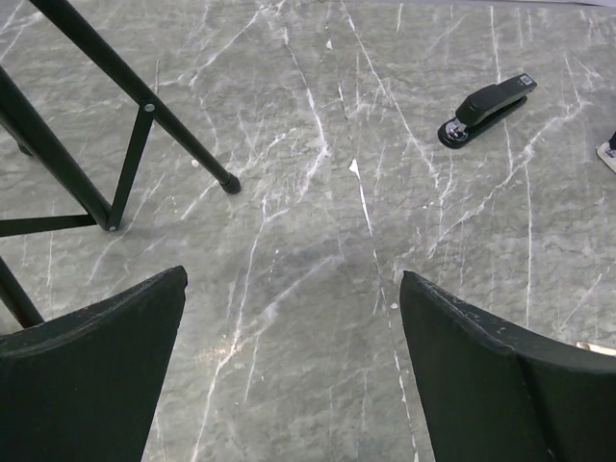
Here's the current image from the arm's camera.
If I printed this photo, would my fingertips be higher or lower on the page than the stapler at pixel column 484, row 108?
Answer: Lower.
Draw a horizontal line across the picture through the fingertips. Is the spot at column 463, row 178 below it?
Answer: No.
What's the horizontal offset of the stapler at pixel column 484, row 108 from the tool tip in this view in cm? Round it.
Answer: Right 20 cm.
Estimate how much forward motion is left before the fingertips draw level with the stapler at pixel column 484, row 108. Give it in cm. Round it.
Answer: Approx. 29 cm.
